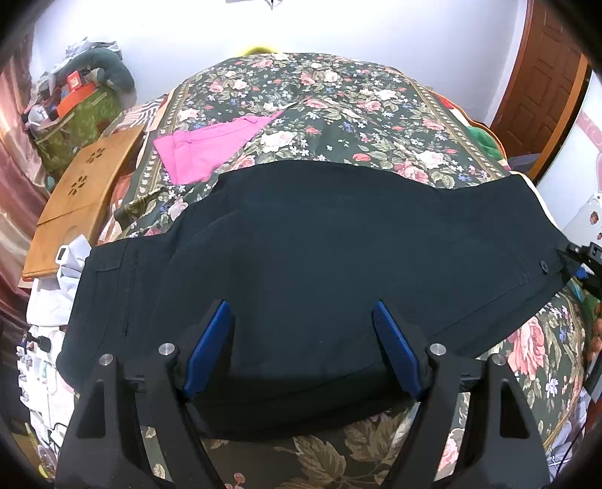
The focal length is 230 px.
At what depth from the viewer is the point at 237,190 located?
9.27 inches

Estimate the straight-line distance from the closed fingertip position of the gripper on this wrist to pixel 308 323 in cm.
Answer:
1.5

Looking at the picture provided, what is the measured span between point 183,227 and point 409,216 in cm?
23.0

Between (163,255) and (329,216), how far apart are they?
0.565 feet

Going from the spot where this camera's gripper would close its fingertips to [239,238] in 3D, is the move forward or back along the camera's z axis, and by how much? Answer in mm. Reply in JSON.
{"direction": "forward", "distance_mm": 55}

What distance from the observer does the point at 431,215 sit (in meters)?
0.20

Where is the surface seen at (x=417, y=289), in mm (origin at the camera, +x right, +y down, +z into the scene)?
(77, 32, 141)

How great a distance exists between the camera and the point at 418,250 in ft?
0.54

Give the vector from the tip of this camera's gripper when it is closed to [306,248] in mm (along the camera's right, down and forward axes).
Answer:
(3, -31, 39)

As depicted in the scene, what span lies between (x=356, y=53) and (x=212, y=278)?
1.64 m

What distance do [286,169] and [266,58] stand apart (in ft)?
2.00

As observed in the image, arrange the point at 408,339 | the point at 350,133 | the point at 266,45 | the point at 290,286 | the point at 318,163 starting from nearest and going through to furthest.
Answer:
1. the point at 408,339
2. the point at 290,286
3. the point at 318,163
4. the point at 350,133
5. the point at 266,45

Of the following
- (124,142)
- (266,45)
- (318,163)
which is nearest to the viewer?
(318,163)

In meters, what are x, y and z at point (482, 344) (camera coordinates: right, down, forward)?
(0.119, 0.068, 0.108)

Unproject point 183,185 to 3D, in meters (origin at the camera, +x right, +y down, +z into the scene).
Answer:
(-0.192, -0.093, 0.333)

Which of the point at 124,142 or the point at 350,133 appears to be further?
the point at 124,142

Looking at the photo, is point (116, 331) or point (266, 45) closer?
point (116, 331)

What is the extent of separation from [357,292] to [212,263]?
0.12 metres

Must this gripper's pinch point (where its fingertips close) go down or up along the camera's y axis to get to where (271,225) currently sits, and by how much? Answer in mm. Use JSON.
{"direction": "up", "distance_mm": 48}

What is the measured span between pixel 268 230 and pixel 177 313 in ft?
0.33

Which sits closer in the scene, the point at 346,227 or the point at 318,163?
the point at 346,227

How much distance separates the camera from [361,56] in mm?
1140

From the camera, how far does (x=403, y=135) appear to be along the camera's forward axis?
1.286 ft

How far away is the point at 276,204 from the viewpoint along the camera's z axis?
202 millimetres

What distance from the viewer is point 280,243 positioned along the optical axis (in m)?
0.17

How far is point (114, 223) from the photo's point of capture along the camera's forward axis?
0.38 m

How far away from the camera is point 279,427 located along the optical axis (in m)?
0.10
